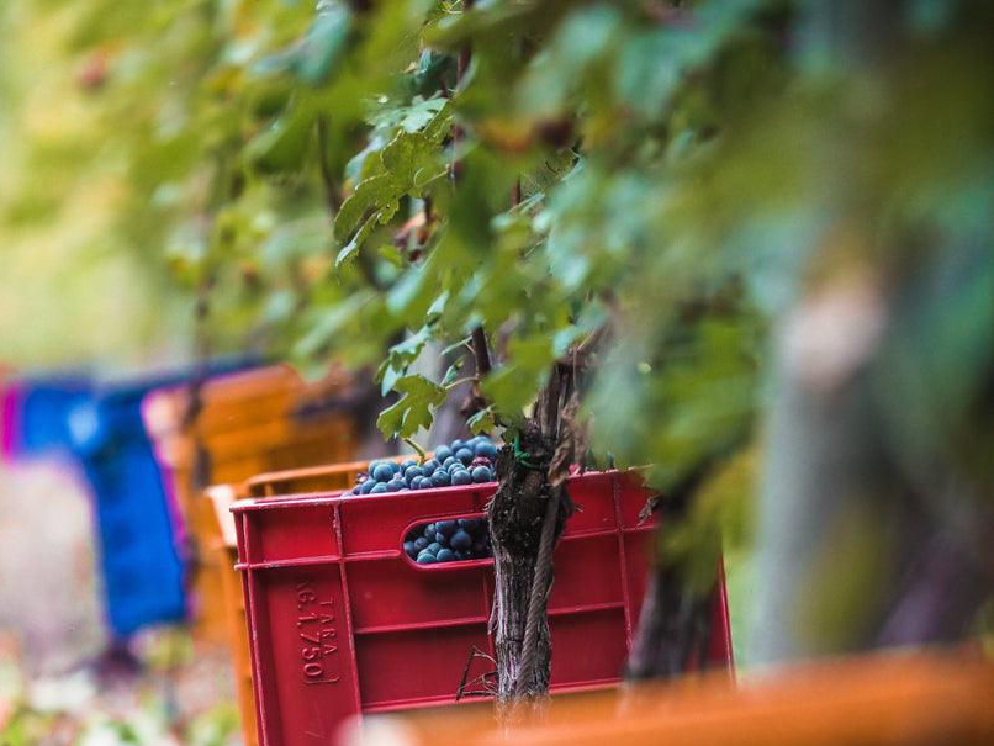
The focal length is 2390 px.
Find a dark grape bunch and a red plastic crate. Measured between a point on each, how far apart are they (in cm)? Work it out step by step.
Dark grape bunch: pixel (432, 469), depth ≈ 183.2 cm
Red plastic crate: pixel (405, 639), depth ≈ 180.5 cm
Gap in the image plane ≈ 13.2 cm
Depth gap = 183.2 - 180.5 = 2.7 cm
Total distance = √(gap in the image plane² + depth gap²) = √(13.2² + 2.7²) = 13.5 cm
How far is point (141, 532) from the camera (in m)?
3.102
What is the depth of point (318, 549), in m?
1.785
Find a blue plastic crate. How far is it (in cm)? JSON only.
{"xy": [116, 483], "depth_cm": 309.1}
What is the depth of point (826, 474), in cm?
117.7
